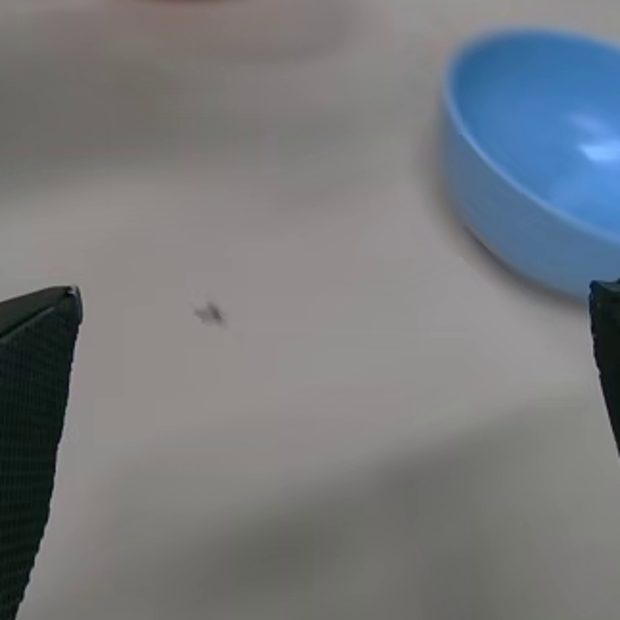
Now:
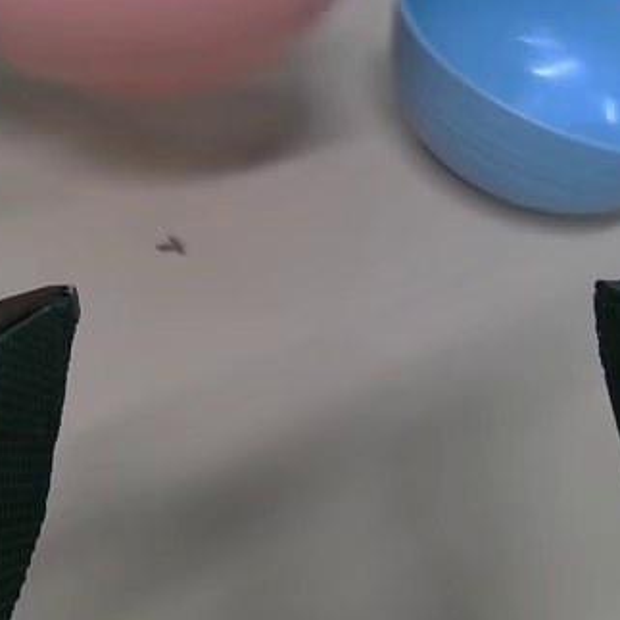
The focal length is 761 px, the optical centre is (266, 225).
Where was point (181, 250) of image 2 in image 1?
[220, 318]
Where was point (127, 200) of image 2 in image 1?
[174, 267]
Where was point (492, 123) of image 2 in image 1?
[524, 215]
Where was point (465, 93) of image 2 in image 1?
[498, 184]
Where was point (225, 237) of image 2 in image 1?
[262, 307]
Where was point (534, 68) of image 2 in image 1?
[584, 149]
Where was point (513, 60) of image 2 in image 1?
[562, 141]
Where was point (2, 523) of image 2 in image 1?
on the gripper
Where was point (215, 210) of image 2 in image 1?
[256, 280]
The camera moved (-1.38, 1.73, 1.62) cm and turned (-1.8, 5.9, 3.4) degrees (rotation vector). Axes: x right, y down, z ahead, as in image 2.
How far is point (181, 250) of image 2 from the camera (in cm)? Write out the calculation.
Match in image 1: (220, 318)
Lens distortion: small
Corrected for the turn = (220, 318) rotated by (1.8, -5.9, -3.4) degrees = (146, 300)
Shift in y = 300 - 250 = 50 px
Pixels from centre = 300 - 225 = 75 px
Depth = (focal length × move down - pixels from centre × move ahead) / shift = (761 × 1.73 - 75 × 1.62) / 50 = (1316.53 - 121.5) / 50 = 1195.03 / 50 = 23.9 cm
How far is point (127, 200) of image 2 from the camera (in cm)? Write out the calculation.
Match in image 1: (174, 267)
Lens distortion: small
Corrected for the turn = (174, 267) rotated by (1.8, -5.9, -3.4) degrees = (95, 251)
Shift in y = 251 - 200 = 51 px
Pixels from centre = 251 - 225 = 26 px
Depth = (focal length × move down - pixels from centre × move ahead) / shift = (761 × 1.73 - 26 × 1.62) / 51 = (1316.53 - 42.12) / 51 = 1274.41 / 51 = 25.0 cm
